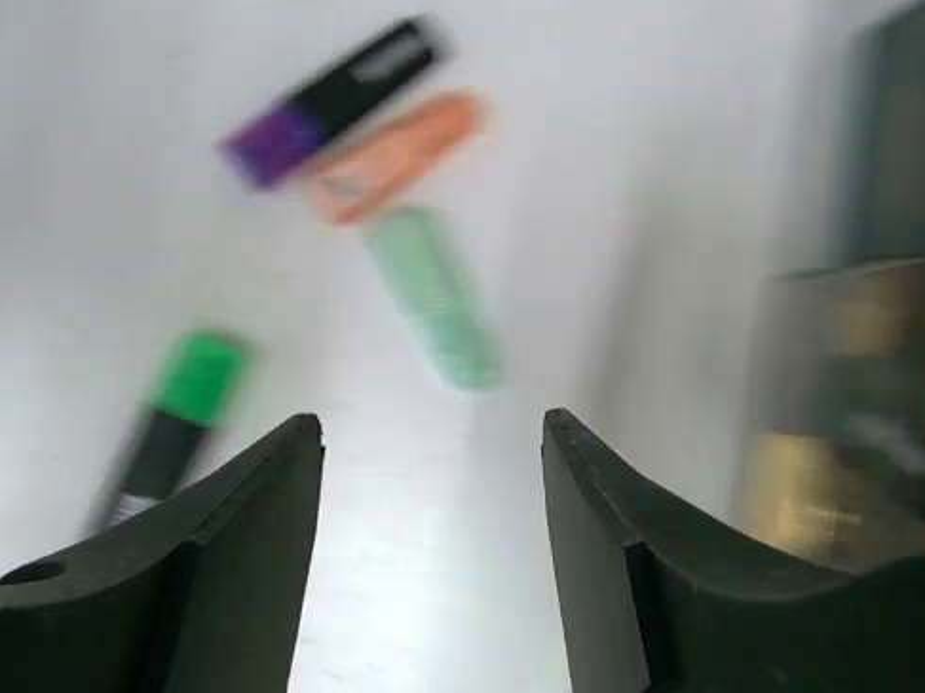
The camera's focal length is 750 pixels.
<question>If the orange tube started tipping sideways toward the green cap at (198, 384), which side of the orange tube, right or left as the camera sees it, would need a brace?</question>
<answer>Left.</answer>
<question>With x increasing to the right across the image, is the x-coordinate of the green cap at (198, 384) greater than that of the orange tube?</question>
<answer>No.</answer>
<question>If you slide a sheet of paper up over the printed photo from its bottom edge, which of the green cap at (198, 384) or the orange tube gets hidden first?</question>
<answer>The green cap.</answer>
